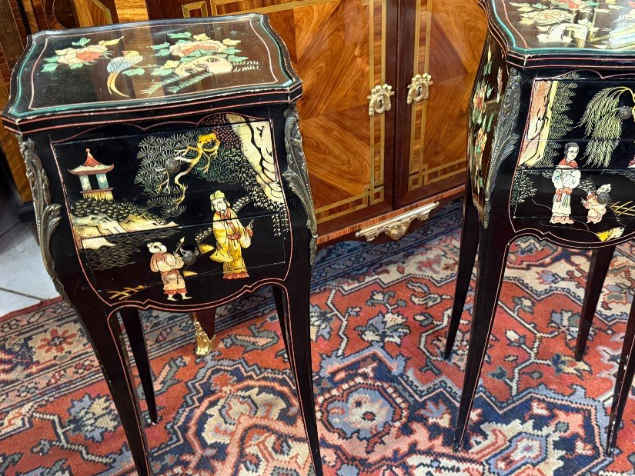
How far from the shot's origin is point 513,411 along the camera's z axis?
5.18ft

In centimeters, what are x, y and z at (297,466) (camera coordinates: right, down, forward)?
(-5, 53, 148)

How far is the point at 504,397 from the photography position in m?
1.62

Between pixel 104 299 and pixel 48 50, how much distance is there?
435mm

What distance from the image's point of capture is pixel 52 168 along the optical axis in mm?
943

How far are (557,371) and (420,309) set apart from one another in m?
0.43

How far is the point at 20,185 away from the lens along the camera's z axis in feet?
7.63

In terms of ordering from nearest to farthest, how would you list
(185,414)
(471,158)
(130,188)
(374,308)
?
(130,188) < (471,158) < (185,414) < (374,308)

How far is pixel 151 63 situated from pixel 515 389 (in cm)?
117

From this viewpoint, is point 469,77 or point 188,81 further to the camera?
point 469,77

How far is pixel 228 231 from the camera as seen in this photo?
103 centimetres

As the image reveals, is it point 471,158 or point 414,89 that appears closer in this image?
point 471,158

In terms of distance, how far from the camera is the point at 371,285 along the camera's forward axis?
6.64 feet

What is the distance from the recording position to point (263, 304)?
6.50 feet

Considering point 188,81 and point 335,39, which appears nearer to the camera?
point 188,81

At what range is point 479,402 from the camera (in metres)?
1.61

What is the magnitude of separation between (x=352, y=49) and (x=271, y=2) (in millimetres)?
243

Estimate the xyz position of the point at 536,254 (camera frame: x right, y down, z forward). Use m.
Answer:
(0.72, 0.06, 2.12)

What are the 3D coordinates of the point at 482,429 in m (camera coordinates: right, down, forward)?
(0.40, 0.46, 1.54)

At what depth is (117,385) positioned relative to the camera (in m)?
1.18

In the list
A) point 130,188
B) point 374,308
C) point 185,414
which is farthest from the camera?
point 374,308

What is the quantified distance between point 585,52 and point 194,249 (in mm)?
685

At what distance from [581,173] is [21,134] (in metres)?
0.87
